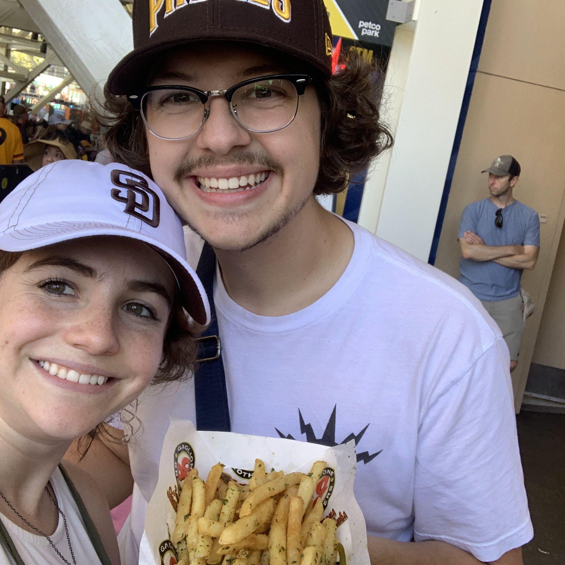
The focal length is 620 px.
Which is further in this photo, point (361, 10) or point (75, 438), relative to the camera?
point (361, 10)

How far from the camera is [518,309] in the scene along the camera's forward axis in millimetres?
5716

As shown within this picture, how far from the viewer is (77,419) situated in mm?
1199

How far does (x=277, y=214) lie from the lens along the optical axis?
1.51 metres

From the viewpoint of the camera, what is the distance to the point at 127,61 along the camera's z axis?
4.77 feet

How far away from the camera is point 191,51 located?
1.45m

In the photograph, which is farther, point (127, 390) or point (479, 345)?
point (479, 345)

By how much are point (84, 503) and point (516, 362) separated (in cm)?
546

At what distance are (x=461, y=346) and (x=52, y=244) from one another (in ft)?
3.19

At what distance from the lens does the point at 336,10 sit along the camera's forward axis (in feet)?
15.7

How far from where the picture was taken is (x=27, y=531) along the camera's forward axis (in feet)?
4.09

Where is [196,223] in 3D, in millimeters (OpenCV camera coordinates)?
(-205, -141, 1475)

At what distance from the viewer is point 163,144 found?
151 centimetres

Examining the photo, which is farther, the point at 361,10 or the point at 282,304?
the point at 361,10

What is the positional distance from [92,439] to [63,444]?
0.44 m

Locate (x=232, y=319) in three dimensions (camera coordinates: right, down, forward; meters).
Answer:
(-0.14, 0.10, 1.68)

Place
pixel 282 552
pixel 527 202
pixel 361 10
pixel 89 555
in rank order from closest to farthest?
pixel 282 552 < pixel 89 555 < pixel 361 10 < pixel 527 202

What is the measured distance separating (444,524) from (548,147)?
209 inches

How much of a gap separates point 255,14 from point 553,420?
652 cm

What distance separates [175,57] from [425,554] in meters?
1.34

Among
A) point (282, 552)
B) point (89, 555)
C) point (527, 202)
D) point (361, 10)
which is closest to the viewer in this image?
point (282, 552)

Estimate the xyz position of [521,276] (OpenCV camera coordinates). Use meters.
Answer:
(2.21, -0.06, 5.79)

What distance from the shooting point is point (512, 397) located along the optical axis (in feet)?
5.07
